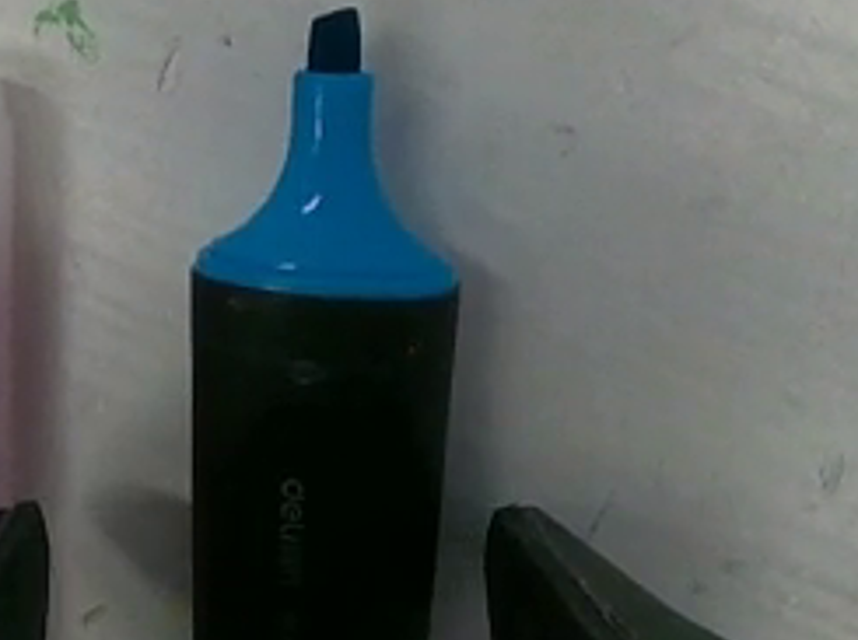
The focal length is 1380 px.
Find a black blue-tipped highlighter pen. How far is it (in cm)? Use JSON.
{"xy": [320, 498], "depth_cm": 14.0}
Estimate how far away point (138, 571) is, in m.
0.163
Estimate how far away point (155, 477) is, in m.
0.159
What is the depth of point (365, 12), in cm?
14.3
